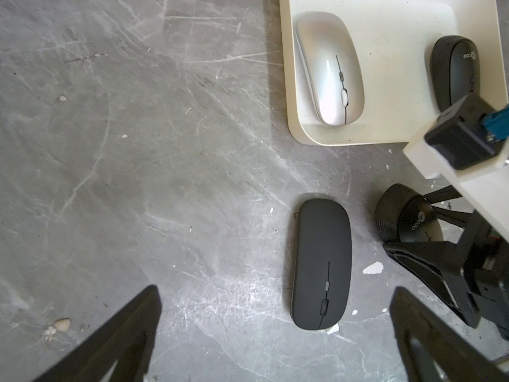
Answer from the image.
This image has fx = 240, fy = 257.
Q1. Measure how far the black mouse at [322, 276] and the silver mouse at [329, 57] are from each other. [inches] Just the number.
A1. 7.5

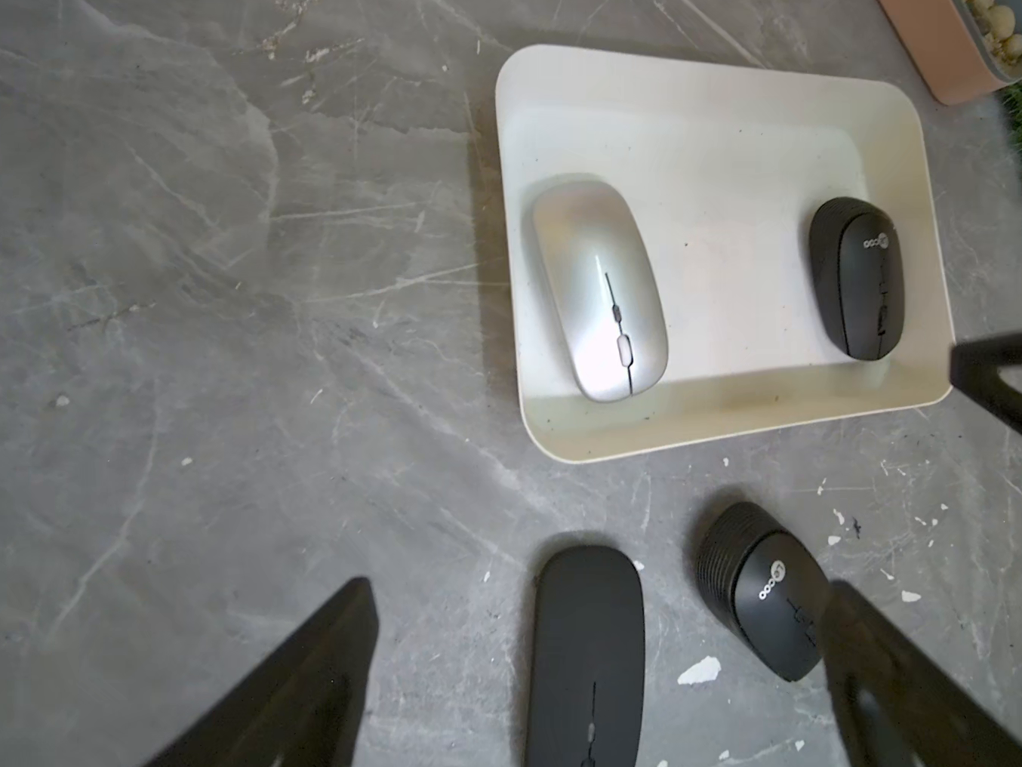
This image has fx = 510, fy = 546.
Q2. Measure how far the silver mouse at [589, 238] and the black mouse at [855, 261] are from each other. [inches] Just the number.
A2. 6.8

